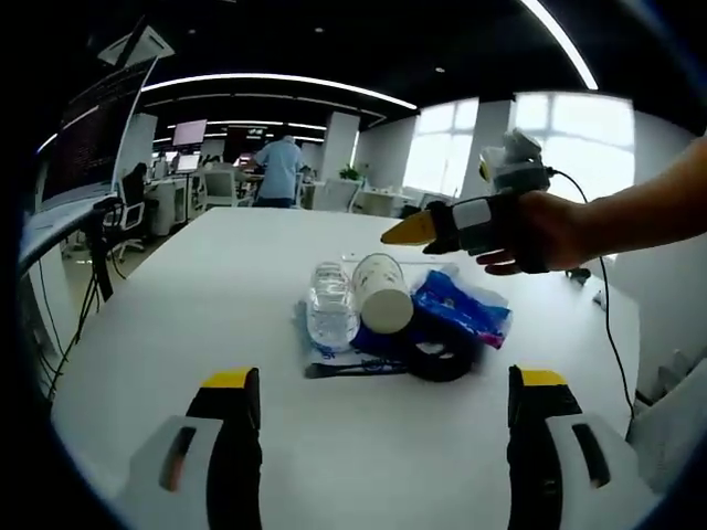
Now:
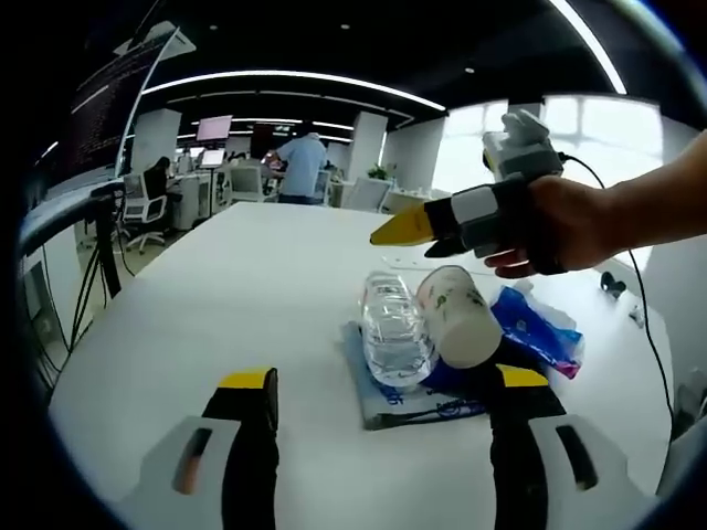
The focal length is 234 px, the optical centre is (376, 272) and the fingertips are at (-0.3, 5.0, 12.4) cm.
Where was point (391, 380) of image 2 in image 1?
[327, 341]
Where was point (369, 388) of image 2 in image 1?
[310, 348]
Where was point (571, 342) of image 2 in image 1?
[500, 318]
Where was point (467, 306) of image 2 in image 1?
[383, 283]
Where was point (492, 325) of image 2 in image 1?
[404, 298]
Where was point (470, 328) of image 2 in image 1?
[384, 300]
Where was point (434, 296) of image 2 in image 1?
[361, 277]
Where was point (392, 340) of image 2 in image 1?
[329, 312]
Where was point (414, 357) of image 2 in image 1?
[345, 324]
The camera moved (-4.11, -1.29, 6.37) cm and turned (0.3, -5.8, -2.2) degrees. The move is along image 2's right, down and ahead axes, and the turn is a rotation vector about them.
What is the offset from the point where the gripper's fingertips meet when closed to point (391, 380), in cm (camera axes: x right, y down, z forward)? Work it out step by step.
In image 1: (327, 341)
Lens distortion: too large to triangulate
Depth by eye ≈ 16.4 cm
Right of the camera ≈ 1.1 cm
Down from the camera ≈ 8.2 cm
Offset = (right, down, depth) - fingertips = (1.1, 8.2, 16.4) - (-0.3, 5.0, 12.4) = (1.4, 3.2, 4.0) cm
Is that point where the fingertips would close? no
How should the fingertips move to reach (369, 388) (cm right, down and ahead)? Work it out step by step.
In image 1: (310, 348)
Lens distortion: too large to triangulate
Depth by eye ≈ 16.4 cm
Right of the camera ≈ -0.5 cm
Down from the camera ≈ 8.9 cm
Offset = (right, down, depth) - fingertips = (-0.5, 8.9, 16.4) - (-0.3, 5.0, 12.4) = (-0.2, 3.9, 4.0) cm
Is that point where the fingertips would close? no
